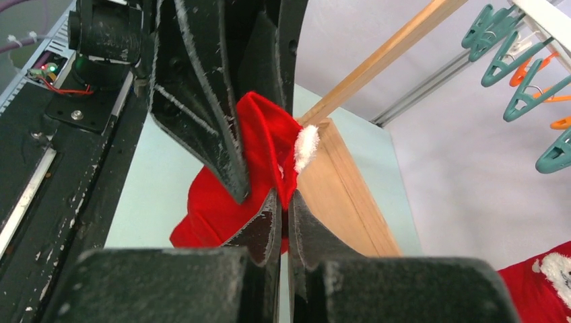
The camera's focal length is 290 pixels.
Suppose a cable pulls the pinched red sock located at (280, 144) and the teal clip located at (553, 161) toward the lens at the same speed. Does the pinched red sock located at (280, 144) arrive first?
yes
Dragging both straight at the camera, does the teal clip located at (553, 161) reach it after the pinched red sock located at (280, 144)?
yes
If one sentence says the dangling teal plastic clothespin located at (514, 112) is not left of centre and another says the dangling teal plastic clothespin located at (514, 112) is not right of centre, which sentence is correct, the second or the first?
the first
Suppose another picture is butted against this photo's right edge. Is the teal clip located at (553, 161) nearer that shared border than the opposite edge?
yes
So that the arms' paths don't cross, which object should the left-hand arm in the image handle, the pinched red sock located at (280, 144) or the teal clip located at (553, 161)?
the pinched red sock
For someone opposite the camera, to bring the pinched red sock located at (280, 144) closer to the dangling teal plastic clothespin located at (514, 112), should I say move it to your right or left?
left
